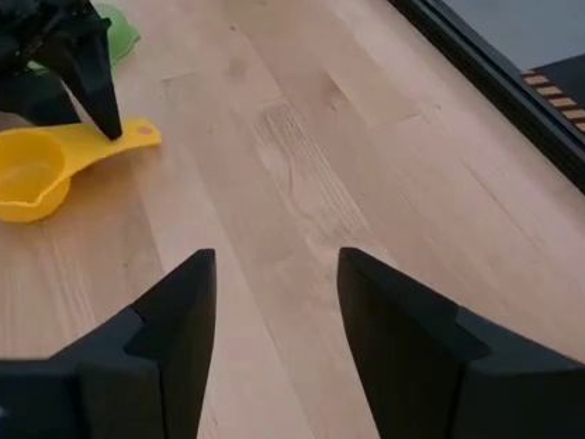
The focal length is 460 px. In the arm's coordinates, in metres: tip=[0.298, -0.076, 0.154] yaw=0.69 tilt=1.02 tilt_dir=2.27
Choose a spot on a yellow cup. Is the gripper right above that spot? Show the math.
Yellow cup: pixel (21, 165)
Spot straight below the gripper: (257, 415)
Error right in the image ≈ -0.158 m
Error up in the image ≈ 0.153 m
Image right, in the arm's axes = (cos(yaw), sin(yaw)) = (cos(0.69), sin(0.69)) = (0.771, 0.637)
Image up, in the arm's axes = (-sin(yaw), cos(yaw)) = (-0.637, 0.771)
Move = error right × image right + error up × image up = -0.158 × (0.771, 0.637) + 0.153 × (-0.637, 0.771) = (-0.219, 0.017) m
New position = tip + move = (0.298, -0.076) + (-0.219, 0.017) = (0.079, -0.059) m
Distance to move = √((-0.219)² + 0.017²) = 0.220 m
Lined up (within 0.02 m)? 0.220 ≥ 0.02, so no
